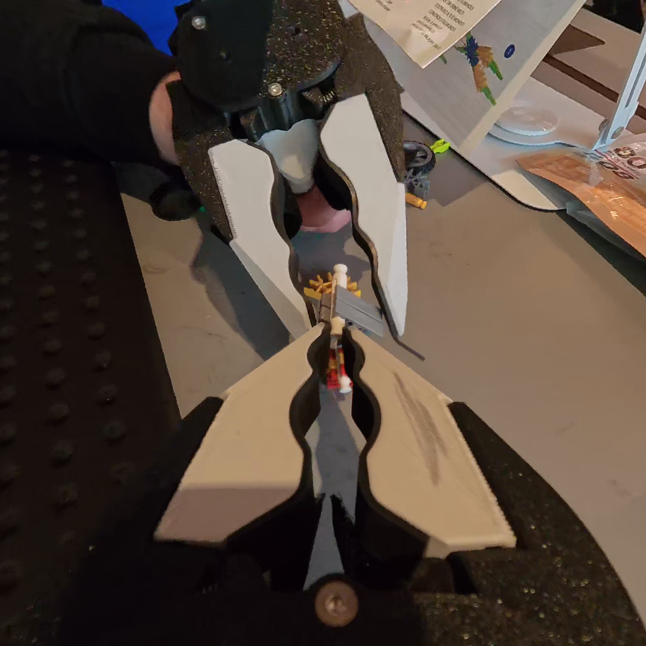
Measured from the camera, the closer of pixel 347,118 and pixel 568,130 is pixel 347,118.
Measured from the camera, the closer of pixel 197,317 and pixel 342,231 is pixel 197,317.
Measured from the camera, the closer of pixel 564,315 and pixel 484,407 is pixel 484,407.
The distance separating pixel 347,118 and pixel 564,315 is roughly 18 centimeters.
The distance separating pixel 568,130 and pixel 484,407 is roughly 32 centimeters.
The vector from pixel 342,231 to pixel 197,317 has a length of 13 centimeters.
